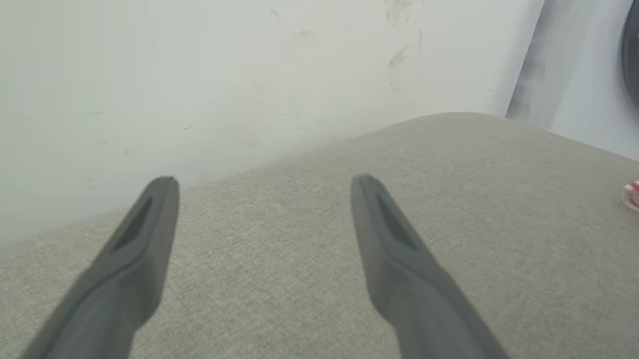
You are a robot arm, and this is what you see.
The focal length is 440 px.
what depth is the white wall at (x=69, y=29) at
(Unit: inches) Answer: 13.8 inches
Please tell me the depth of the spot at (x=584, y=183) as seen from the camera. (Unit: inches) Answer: 15.5 inches
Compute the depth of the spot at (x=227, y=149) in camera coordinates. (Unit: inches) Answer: 20.7 inches
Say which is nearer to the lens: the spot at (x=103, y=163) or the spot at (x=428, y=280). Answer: the spot at (x=428, y=280)
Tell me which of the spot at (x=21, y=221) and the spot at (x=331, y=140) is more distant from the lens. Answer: the spot at (x=331, y=140)
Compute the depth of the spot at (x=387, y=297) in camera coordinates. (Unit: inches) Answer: 3.3 inches
